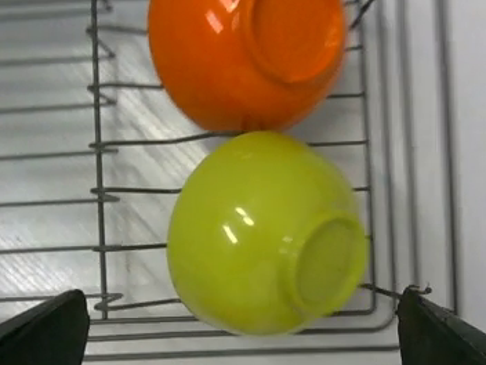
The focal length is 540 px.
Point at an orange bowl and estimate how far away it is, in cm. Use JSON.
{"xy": [246, 22], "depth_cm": 25.0}
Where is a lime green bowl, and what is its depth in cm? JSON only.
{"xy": [268, 244], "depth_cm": 24.1}
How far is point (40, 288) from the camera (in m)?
0.36
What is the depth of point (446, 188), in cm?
36.0
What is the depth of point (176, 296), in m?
0.36
